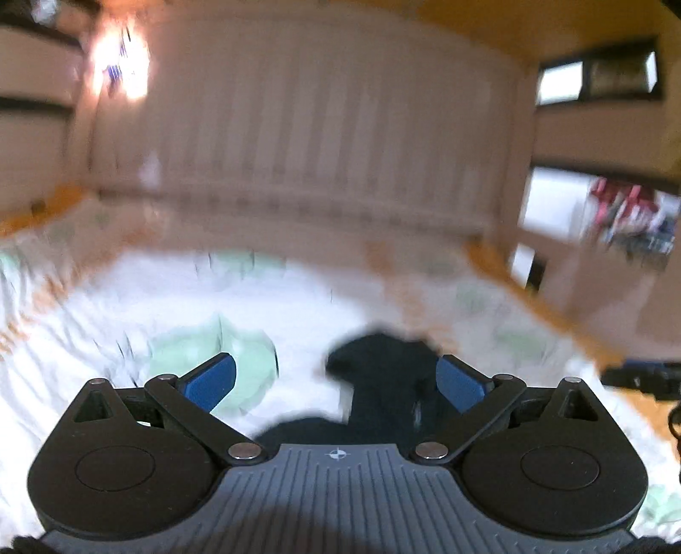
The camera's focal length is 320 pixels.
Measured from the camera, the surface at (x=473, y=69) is 1.04m away.
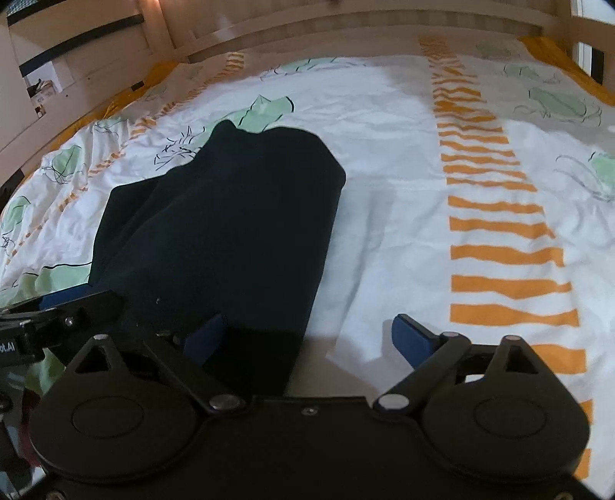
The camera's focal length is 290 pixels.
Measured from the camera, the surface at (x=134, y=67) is 0.97m away.
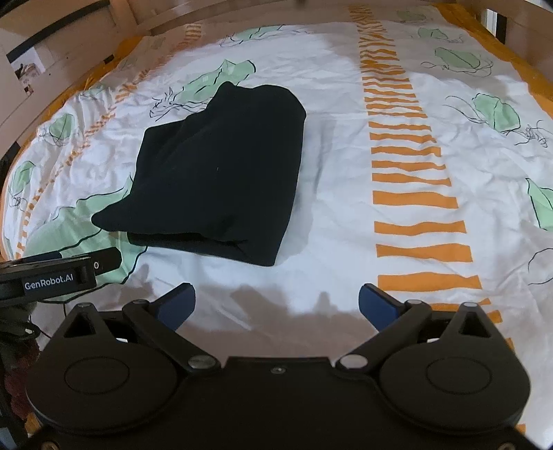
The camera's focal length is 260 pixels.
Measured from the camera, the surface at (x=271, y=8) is 0.92m away.
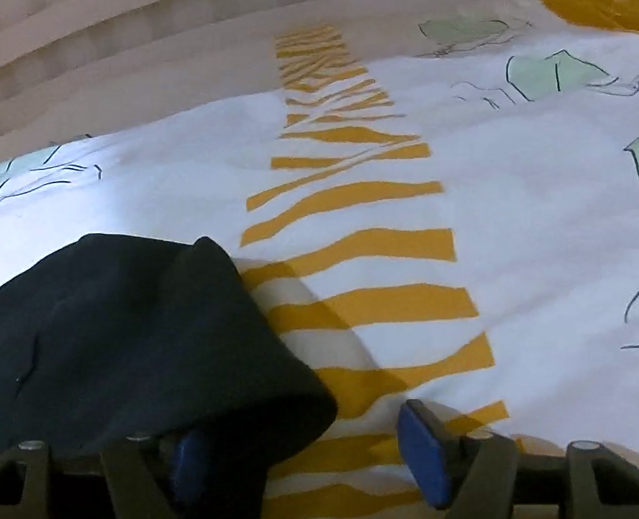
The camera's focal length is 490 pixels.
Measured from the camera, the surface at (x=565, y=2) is 0.59m away.
